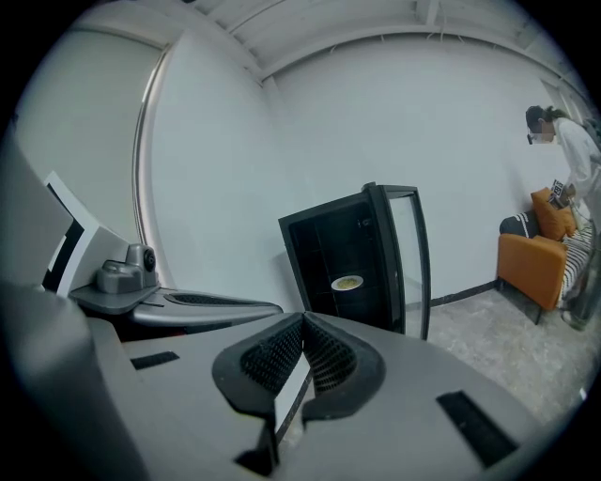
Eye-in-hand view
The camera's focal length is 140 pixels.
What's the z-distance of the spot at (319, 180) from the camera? ~1149 mm.
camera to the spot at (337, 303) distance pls ~899 mm.
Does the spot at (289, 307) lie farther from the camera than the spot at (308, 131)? No.
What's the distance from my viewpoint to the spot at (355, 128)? ~949 mm.
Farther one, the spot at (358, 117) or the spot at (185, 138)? The spot at (358, 117).
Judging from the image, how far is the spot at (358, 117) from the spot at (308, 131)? ~448 mm.
